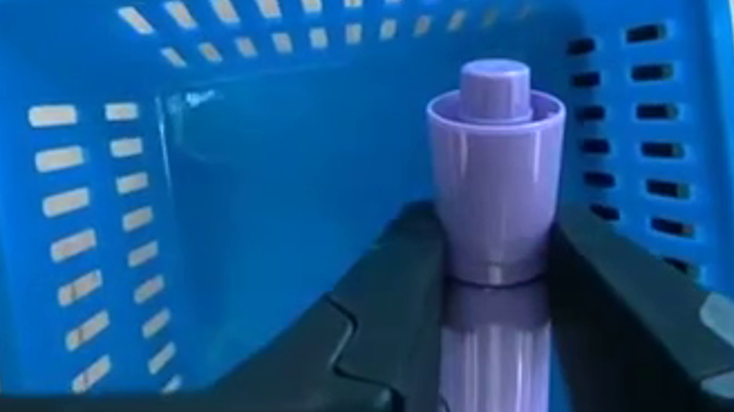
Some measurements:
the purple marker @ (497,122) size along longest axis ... 3 cm
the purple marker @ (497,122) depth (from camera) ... 9 cm
